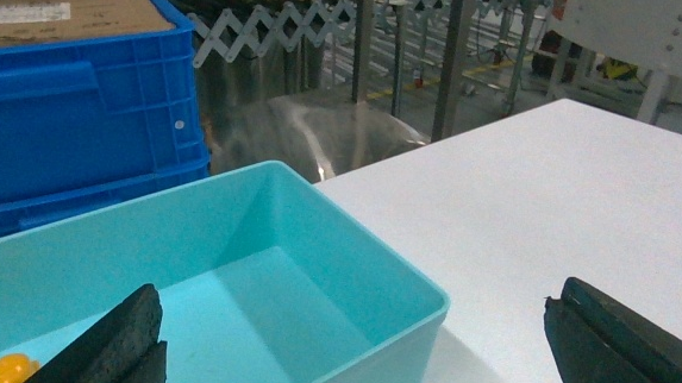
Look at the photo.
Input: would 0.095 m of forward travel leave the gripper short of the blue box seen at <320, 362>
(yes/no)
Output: Yes
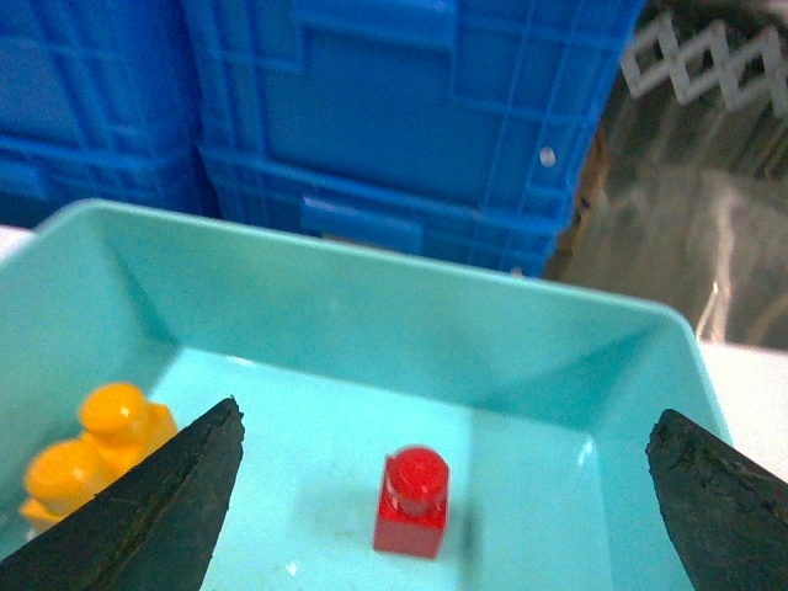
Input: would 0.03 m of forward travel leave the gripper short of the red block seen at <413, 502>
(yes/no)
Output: Yes
